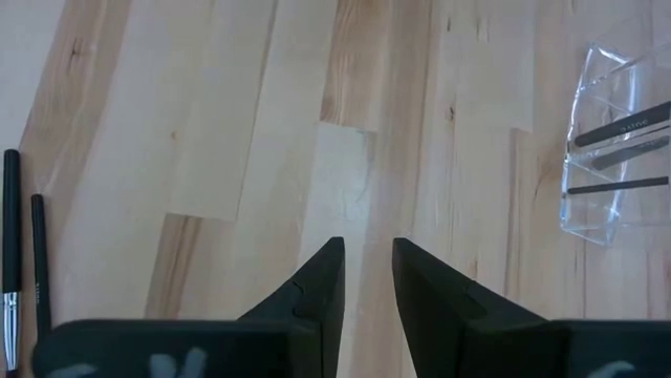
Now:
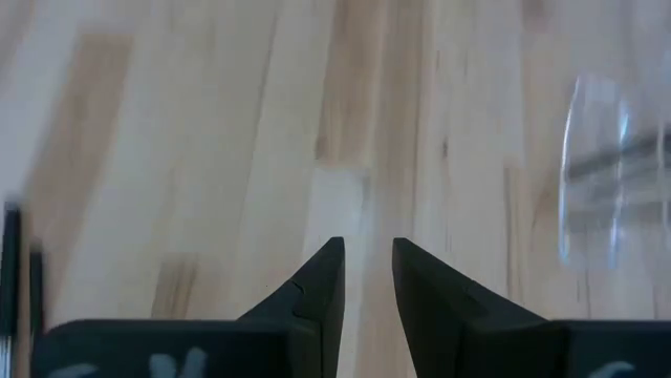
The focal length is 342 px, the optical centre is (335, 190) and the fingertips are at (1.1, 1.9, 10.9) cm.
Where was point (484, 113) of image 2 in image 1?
[494, 77]
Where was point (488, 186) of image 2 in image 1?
[493, 151]
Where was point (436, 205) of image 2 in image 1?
[441, 172]
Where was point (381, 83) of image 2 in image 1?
[389, 42]
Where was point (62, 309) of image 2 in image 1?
[65, 260]
